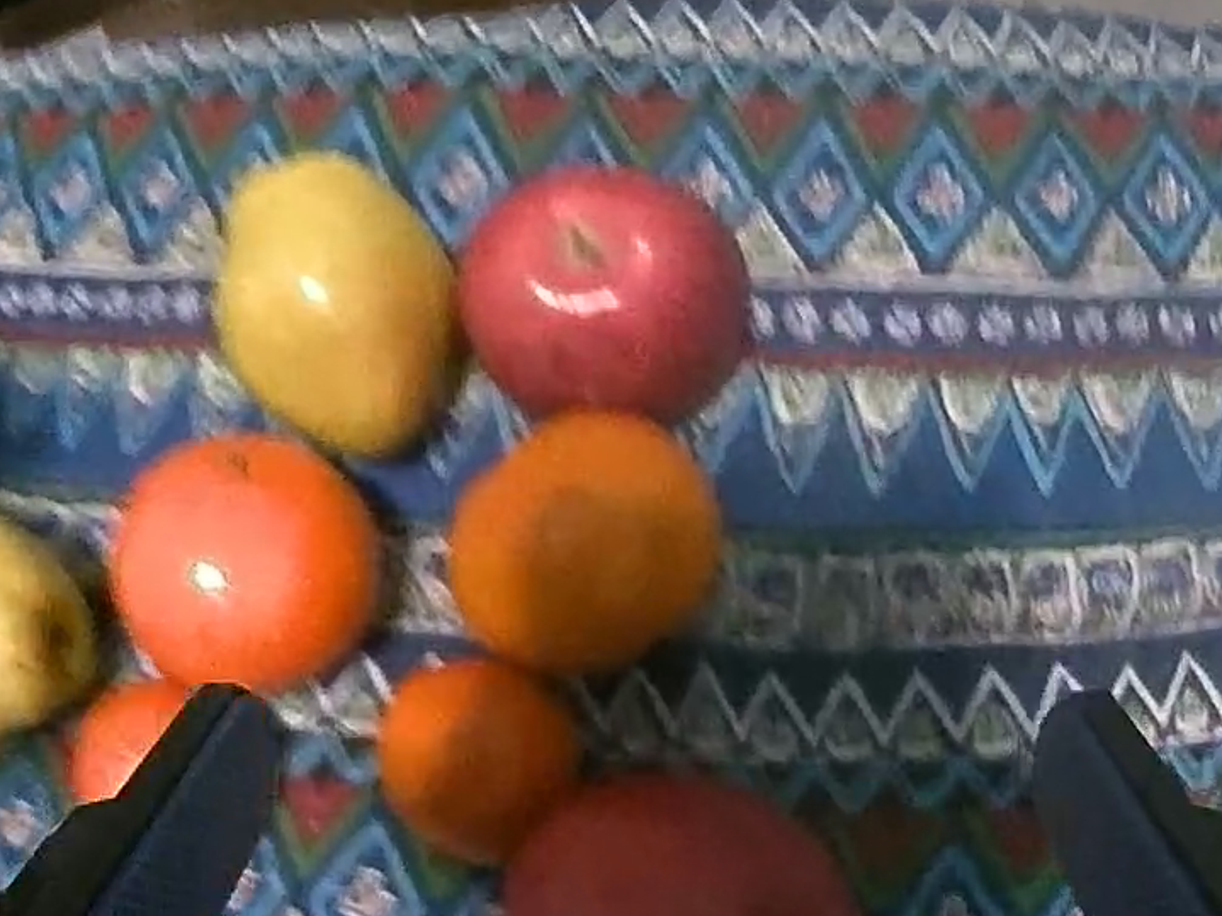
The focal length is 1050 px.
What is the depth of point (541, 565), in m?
0.219
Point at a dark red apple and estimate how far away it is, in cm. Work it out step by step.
Location: (600, 286)
Opposite edges: (460, 286), (749, 301)
Size in the image = sqrt((749 - 460)**2 + (301 - 286)**2) = 289 px
Actual size ~ 7.1 cm
Distance = focal length * actual size / size in the image = 1050 * 7.1 / 289 = 25.8 cm
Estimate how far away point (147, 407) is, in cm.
29.4
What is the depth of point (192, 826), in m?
0.091
